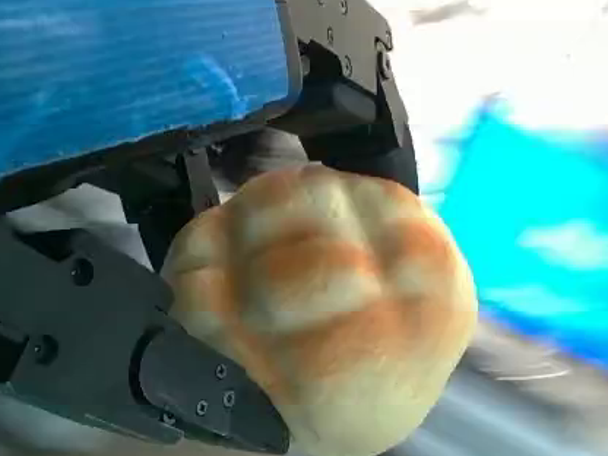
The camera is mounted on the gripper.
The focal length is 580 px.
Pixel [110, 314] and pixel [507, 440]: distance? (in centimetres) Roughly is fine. Approximately 70 centimeters
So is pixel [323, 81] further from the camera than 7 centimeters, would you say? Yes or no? Yes
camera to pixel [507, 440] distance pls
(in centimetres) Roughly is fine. Approximately 68 centimeters
